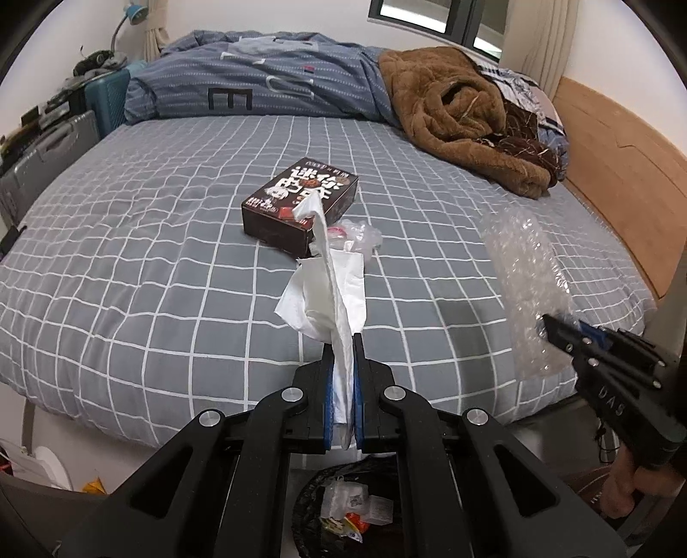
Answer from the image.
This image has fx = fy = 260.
How far away does the bubble wrap at (524, 275) sit from the point where this was shot, in millimeters? Roughly is fine.
164 millimetres

Tell which is farther away: the brown blanket at (464, 116) or the white tissue at (331, 292).
The brown blanket

closer one? the spot at (337, 289) / the bed at (129, 275)
The spot at (337, 289)

What distance is there between the white tissue at (331, 292) and the bubble wrap at (524, 275), in millimeters? Roughly is fine.
148 millimetres

Distance of the spot at (229, 348) relative to the blue duvet at (266, 82), in millimeters? Roughly is fine.
807 millimetres

Figure out whether the blue duvet at (266, 82) or the spot at (338, 335) is nearer the camera.
The spot at (338, 335)

What's the z-distance of the spot at (229, 348) from the camera, in millimeters? Roughly is fine.
207 millimetres

